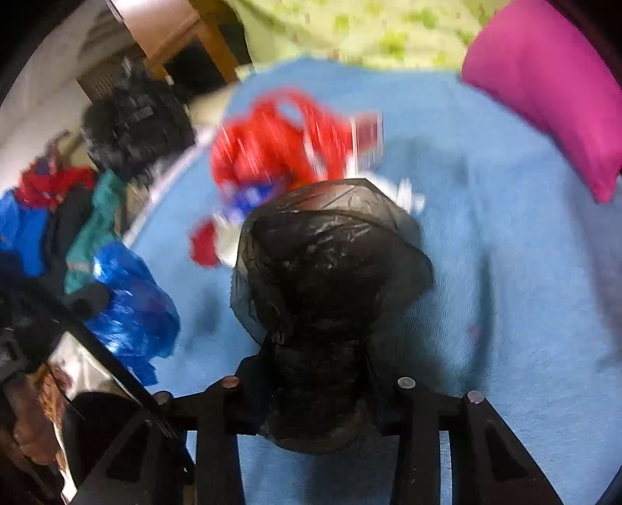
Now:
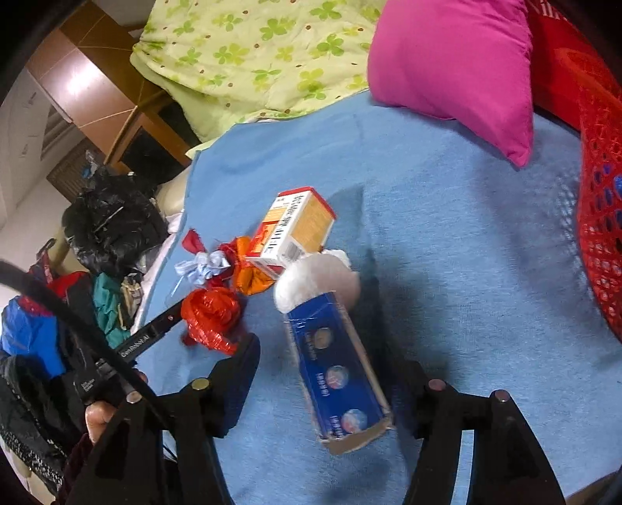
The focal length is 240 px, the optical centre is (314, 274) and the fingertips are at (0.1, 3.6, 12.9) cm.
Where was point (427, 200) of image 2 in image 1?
[525, 192]
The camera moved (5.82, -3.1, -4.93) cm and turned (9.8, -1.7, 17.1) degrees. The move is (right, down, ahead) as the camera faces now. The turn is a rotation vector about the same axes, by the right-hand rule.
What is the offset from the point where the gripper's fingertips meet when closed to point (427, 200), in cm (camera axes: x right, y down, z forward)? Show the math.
In image 1: (525, 192)
Lens distortion: too large to triangulate
Depth ≈ 19.5 cm
Right of the camera ≈ 10.4 cm
Down from the camera ≈ -6.8 cm
Offset = (right, down, depth) - fingertips = (10.4, -6.8, 19.5) - (0.1, 3.6, 12.9) = (10.3, -10.4, 6.6) cm
Between the fingers? no
